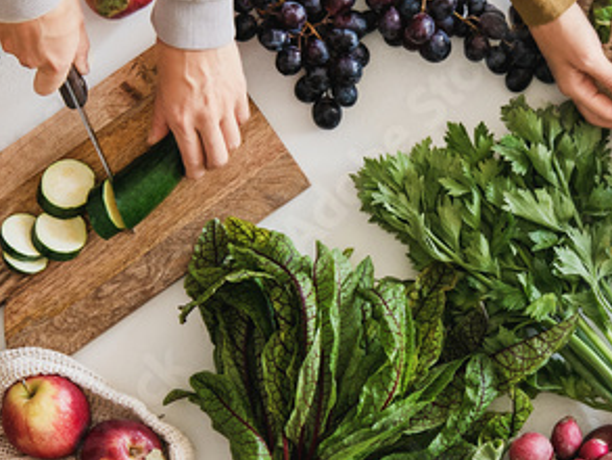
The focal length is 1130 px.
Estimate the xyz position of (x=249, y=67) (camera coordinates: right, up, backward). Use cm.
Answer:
(-11, 33, -235)

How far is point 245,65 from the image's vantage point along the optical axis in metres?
2.35

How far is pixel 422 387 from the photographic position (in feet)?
6.93

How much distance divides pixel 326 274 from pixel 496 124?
47 centimetres

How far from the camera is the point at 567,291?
2.11 metres

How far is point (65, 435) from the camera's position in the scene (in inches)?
91.2

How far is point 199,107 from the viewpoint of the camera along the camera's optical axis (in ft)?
7.27

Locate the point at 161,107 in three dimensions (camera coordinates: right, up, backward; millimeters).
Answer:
(-268, 237, -2276)

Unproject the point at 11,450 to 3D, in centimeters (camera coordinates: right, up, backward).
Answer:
(-57, -44, -240)

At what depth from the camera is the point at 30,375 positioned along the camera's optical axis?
7.66 ft

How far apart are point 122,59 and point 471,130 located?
0.72m

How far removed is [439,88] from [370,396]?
0.65 metres

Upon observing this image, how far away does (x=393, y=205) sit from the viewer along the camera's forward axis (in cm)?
214

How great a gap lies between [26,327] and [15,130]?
40 cm

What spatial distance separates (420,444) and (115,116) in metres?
0.90

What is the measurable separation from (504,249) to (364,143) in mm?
399

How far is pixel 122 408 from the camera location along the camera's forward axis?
238cm

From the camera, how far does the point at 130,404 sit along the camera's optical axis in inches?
91.6
